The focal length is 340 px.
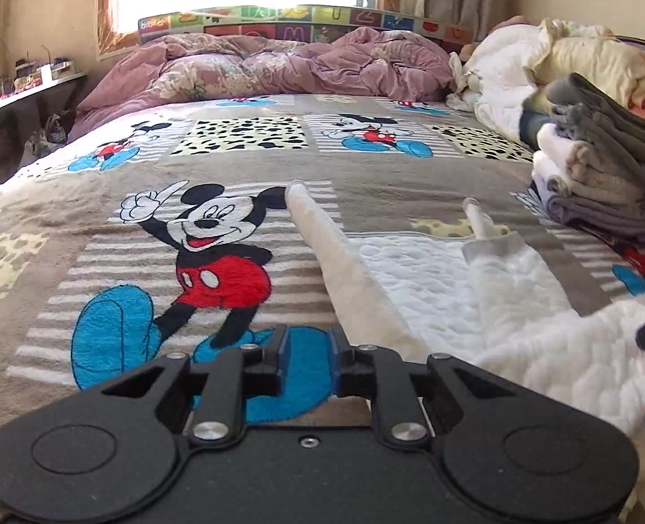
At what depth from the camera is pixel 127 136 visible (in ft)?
2.312

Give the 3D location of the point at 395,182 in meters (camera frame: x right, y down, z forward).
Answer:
(0.106, -0.114, 0.469)

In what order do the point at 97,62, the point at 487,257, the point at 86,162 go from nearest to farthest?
the point at 487,257, the point at 86,162, the point at 97,62

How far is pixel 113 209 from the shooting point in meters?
0.387

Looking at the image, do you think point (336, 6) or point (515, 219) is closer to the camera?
point (515, 219)

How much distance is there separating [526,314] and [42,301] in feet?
1.390

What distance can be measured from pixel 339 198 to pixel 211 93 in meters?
0.970

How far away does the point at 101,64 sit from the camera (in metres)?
1.216

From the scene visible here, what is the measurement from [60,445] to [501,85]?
3.953 feet

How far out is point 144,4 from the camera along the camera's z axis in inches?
44.13

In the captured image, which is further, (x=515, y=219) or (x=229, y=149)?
(x=229, y=149)

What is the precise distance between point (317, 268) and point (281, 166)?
0.862 feet

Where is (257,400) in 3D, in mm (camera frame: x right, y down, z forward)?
(-39, 86, 192)

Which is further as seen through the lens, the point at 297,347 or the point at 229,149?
the point at 229,149

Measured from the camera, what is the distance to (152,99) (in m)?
1.043

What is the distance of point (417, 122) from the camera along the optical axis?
852 millimetres

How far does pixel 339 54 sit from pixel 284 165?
3.449ft

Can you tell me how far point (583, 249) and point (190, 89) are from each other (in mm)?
1288

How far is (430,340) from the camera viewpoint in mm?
220

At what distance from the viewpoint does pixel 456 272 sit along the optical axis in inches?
11.59

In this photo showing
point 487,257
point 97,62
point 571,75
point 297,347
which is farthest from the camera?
point 97,62

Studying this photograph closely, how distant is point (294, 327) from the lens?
9.66 inches

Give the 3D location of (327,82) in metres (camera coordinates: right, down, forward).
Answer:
(0.025, -0.692, 1.166)
